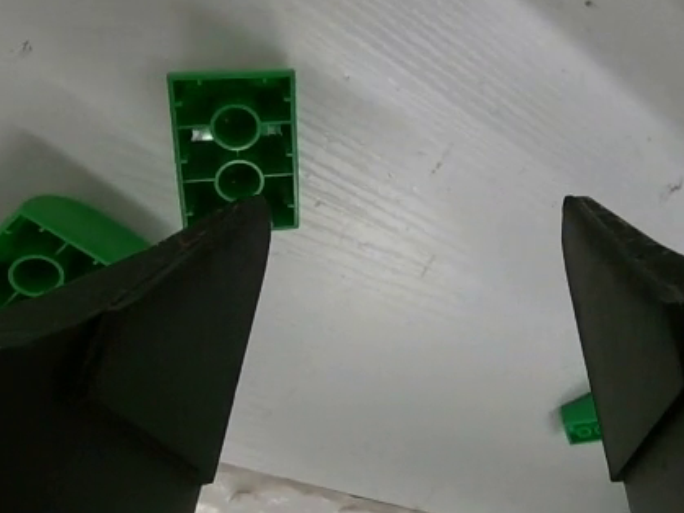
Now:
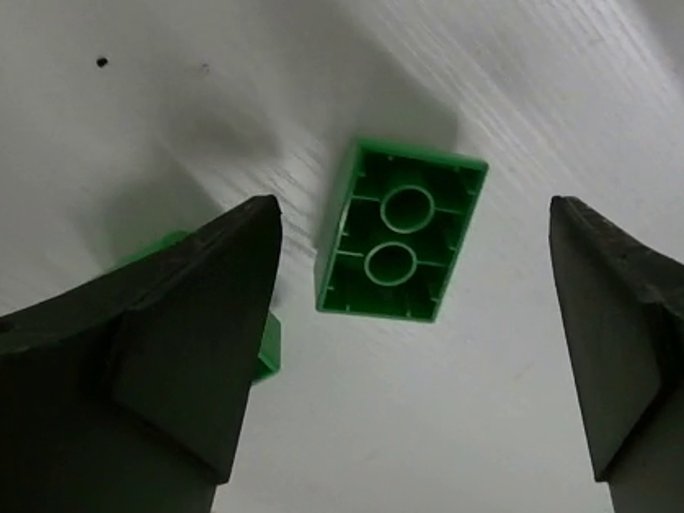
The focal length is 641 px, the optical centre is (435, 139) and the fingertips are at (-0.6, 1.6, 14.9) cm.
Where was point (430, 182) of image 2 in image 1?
[250, 98]
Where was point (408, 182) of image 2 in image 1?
[229, 102]
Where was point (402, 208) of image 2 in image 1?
[233, 128]
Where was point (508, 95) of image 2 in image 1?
[317, 9]
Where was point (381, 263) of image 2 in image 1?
[229, 183]
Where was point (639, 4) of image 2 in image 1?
out of view
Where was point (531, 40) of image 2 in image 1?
out of view
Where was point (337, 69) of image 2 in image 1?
[145, 17]
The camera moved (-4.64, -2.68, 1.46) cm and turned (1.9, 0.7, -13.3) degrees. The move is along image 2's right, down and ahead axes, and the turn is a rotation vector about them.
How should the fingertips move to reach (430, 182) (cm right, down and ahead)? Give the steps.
Same point in image 1: (250, 98)
Lens distortion: small
With the camera's turn undone = (250, 98) rotated by (-1.9, -0.7, 13.3) degrees = (254, 77)
Parallax in x = 254 - 430 = -176 px
Pixels from centre = 254 - 435 = -181 px
Depth = (focal length * move right - pixels from centre * move ahead) / parallax = (641 * (-4.64) - (-181) * 1.46) / (-176) = (-2974.24 - (-264.26)) / (-176) = -2709.98 / (-176) = 15.4 cm
Right of the camera = (x - centre x) * depth / focal length = (430 - 435) * 15.4 / 641 = -0.1 cm
Down from the camera = (y - centre y) * depth / focal length = (182 - 139) * 15.4 / 641 = 1.0 cm
From the fingertips = (right, down, depth) - fingertips = (-0.1, 1.0, 15.4) - (-0.6, 1.6, 14.9) = (0.5, -0.6, 0.5) cm
Between the fingers? maybe
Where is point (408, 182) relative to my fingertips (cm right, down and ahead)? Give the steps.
Same point in image 1: (229, 102)
Lens distortion: small
With the camera's turn undone = (229, 102) rotated by (-1.9, -0.7, 13.3) degrees = (233, 76)
Parallax in x = 233 - 408 = -175 px
Pixels from centre = 233 - 435 = -202 px
Depth = (focal length * move right - pixels from centre * move ahead) / parallax = (641 * (-4.64) - (-202) * 1.46) / (-175) = (-2974.24 - (-294.92)) / (-175) = -2679.32 / (-175) = 15.3 cm
Right of the camera = (x - centre x) * depth / focal length = (408 - 435) * 15.3 / 641 = -0.6 cm
Down from the camera = (y - centre y) * depth / focal length = (182 - 139) * 15.3 / 641 = 1.0 cm
From the fingertips = (right, down, depth) - fingertips = (-0.6, 1.0, 15.3) - (-0.6, 1.6, 14.9) = (0.0, -0.6, 0.4) cm
Between the fingers? maybe
